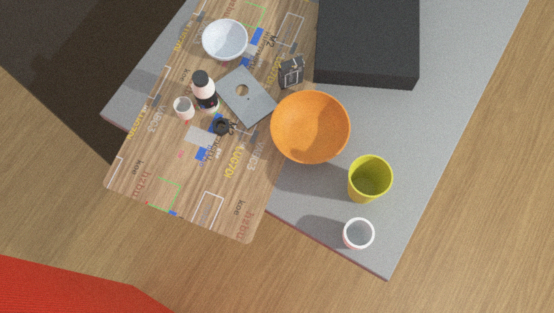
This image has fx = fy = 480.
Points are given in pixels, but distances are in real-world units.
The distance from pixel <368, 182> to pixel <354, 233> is 0.105 m.
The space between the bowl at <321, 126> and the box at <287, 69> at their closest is 0.035 m.
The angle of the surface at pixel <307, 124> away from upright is 90°.
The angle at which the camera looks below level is 71°.
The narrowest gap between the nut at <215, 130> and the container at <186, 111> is 0.046 m.
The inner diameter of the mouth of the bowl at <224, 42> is 0.090 m.
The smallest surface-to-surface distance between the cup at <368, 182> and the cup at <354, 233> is 0.033 m.
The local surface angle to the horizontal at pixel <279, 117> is 57°.
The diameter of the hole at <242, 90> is 0.027 m.
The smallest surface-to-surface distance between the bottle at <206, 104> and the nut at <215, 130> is 0.022 m.
